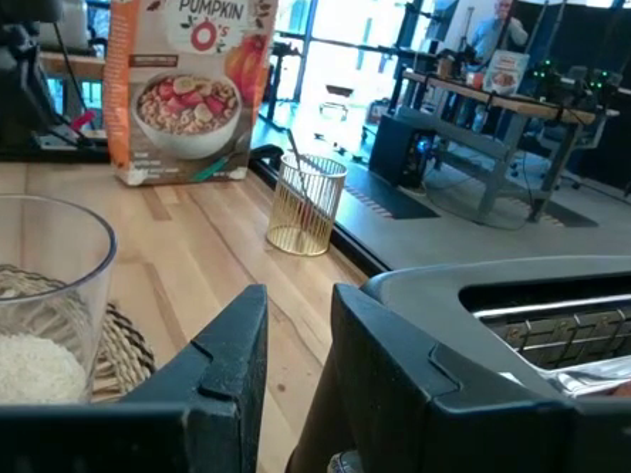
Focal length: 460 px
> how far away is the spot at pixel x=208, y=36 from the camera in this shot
Close to 2.0 ft.
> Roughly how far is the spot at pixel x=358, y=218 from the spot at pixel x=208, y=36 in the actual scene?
7.7 ft
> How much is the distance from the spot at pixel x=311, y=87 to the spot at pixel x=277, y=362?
Around 14.5 ft.
